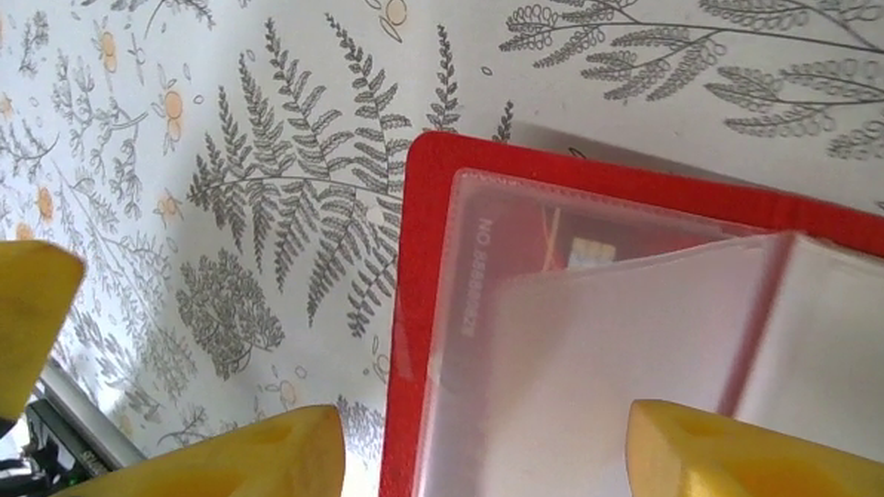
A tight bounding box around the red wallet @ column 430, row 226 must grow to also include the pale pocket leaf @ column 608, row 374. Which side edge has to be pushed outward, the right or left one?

Right.

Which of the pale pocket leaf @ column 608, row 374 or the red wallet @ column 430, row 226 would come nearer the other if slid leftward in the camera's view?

The pale pocket leaf.

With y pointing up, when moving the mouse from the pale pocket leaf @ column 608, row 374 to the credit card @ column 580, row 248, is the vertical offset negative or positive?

Positive.

